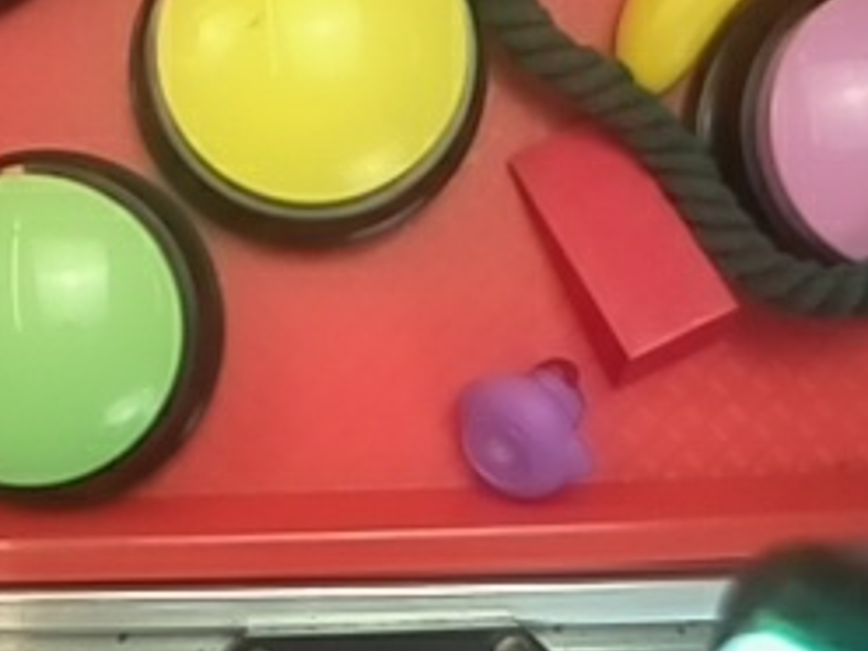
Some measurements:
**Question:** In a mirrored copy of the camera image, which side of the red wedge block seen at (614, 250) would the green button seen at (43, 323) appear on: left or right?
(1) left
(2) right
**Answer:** (2) right

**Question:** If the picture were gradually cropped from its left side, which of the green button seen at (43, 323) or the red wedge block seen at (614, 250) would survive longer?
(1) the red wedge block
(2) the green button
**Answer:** (1) the red wedge block

